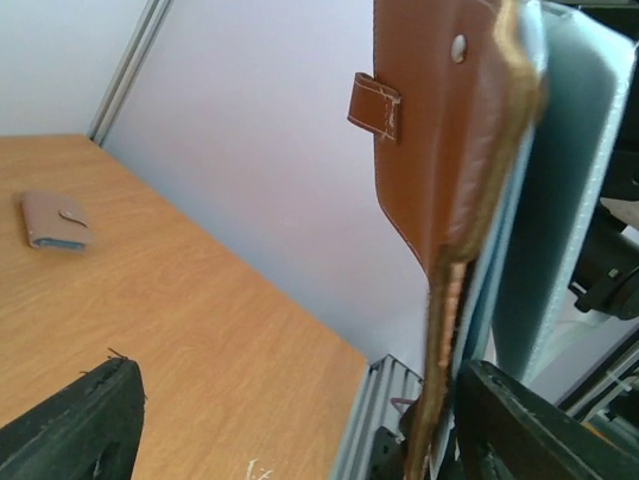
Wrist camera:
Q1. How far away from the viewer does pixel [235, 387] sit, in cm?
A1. It's 58.8 centimetres away.

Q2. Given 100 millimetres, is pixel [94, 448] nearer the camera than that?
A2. Yes.

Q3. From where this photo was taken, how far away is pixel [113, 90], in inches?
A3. Roughly 34.3 inches from the viewpoint.

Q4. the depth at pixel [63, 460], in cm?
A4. That's 6.5 centimetres.

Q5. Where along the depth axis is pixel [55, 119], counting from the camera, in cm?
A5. Roughly 79.7 centimetres from the viewpoint.

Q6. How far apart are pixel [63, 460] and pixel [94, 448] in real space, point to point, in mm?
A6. ~10 millimetres

